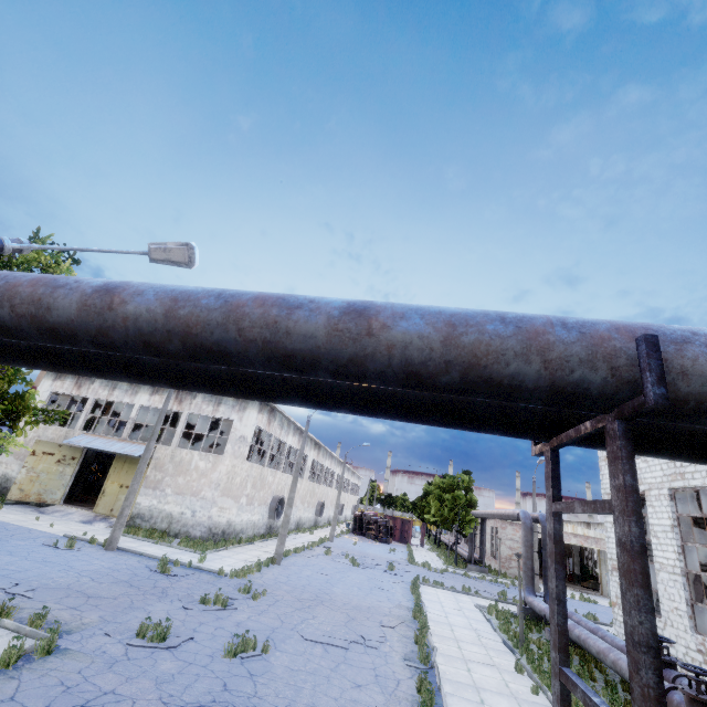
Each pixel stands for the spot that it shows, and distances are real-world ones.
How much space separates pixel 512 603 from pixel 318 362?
2666cm

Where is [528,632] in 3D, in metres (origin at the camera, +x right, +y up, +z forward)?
(7.71, -12.29, 15.57)

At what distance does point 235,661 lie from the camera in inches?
344

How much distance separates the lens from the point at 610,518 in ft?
63.3

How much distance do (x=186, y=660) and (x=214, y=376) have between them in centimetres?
906

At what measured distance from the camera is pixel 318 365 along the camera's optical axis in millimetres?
2289

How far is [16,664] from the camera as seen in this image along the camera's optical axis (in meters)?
7.02

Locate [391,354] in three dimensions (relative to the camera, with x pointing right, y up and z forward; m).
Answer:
(0.23, 0.00, 2.15)

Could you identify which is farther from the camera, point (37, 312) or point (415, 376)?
point (37, 312)

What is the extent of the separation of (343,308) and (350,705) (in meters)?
9.74

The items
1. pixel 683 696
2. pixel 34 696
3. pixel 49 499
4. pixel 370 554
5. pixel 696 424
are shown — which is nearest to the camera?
pixel 696 424

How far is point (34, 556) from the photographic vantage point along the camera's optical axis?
13.9 meters

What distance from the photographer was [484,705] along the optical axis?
350 inches

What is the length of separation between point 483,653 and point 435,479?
133ft

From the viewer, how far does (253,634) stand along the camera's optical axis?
956 cm

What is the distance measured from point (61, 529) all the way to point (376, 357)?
25186mm

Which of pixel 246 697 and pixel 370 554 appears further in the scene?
pixel 370 554

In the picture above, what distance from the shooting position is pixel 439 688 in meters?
9.16

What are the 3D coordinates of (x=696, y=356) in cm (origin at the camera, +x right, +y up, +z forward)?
(181, -1, 187)

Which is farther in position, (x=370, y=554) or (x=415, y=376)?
(x=370, y=554)

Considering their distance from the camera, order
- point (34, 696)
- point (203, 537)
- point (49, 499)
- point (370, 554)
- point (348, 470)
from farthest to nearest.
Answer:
point (348, 470), point (370, 554), point (49, 499), point (203, 537), point (34, 696)

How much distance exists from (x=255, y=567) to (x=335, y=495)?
139 feet

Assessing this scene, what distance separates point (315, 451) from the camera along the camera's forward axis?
1702 inches
